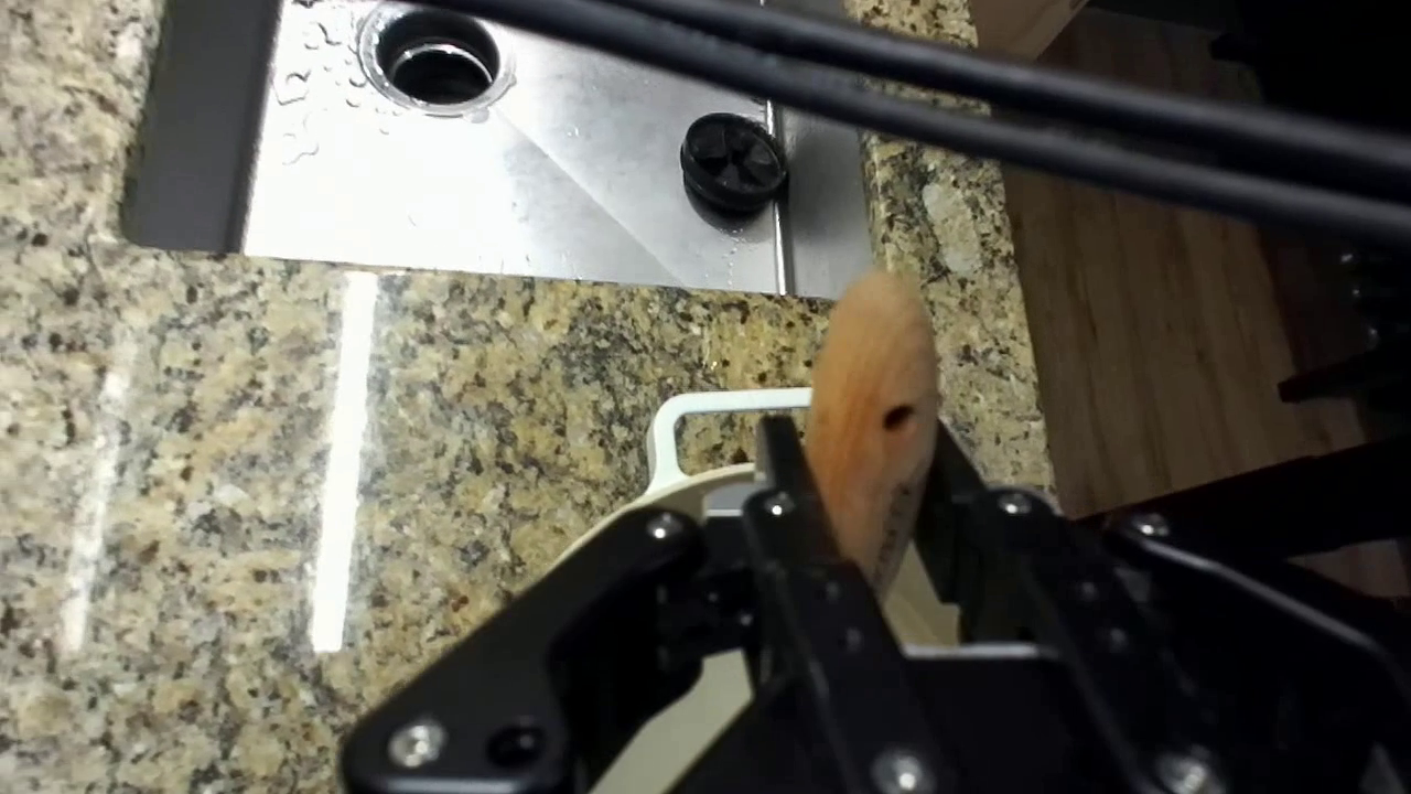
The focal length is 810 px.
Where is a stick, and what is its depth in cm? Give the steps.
Position in the image: (875, 385)
Edge pixels: (807, 416), (931, 434)
Apparent span = √((931 − 807)² + (434 − 416)²) = 125 px
Actual span ≈ 2.2 cm
Distance from the camera = focal length × actual span / apparent span = 810 × 2.2 / 125 = 14.3 cm
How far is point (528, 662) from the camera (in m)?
0.09
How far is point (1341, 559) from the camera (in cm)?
156.2
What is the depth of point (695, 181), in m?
0.62
